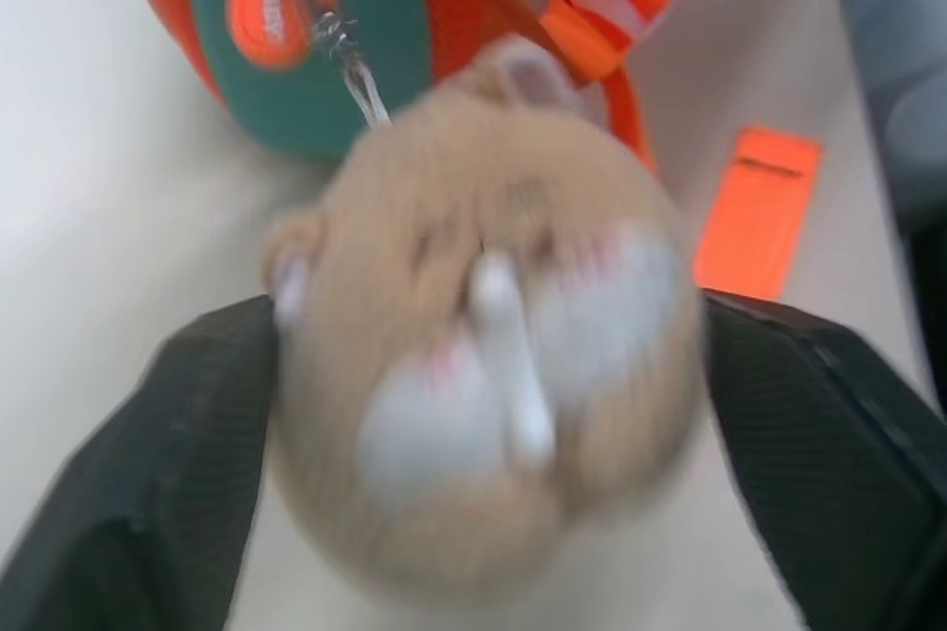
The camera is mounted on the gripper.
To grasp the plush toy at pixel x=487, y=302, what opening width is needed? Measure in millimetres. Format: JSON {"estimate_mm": 67}
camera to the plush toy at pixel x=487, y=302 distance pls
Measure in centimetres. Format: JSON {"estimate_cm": 8.1}
